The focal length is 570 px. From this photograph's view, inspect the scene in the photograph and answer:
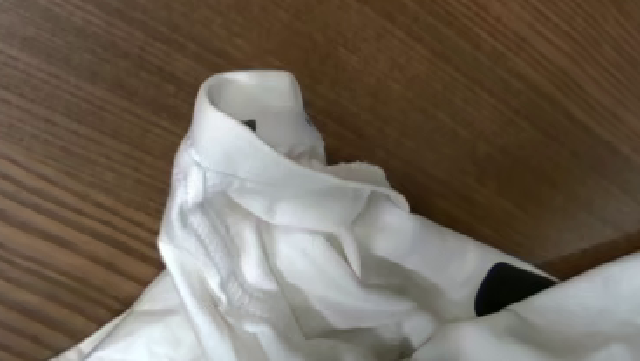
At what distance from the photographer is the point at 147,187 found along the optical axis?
19.3 cm

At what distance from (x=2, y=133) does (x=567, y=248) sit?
22.6 centimetres

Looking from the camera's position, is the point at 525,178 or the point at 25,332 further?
the point at 525,178

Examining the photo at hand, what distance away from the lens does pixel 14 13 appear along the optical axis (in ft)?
0.563

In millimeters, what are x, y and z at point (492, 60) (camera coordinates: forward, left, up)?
(222, -65, 45)

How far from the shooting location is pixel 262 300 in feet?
0.608

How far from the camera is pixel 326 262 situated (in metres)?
0.192

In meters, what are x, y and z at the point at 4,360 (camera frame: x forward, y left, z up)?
(0.189, 0.110, -0.063)

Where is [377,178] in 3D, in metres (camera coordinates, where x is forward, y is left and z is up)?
(0.206, -0.021, 0.000)

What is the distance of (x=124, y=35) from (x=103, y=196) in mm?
52

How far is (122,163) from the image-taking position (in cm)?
18.9

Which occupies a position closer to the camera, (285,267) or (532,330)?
(285,267)

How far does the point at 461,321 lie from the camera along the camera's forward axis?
217 mm

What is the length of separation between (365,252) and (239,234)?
0.050 m

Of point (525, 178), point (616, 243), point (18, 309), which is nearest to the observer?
point (18, 309)

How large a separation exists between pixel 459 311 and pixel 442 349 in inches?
0.95

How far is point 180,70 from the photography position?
189 millimetres

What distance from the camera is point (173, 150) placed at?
0.633 feet

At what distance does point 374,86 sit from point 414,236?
0.187 feet

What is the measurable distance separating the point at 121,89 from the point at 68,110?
0.058 ft

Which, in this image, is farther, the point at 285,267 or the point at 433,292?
the point at 433,292

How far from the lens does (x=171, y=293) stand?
0.622 feet

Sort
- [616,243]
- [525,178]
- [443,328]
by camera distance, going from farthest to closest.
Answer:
[616,243] → [525,178] → [443,328]
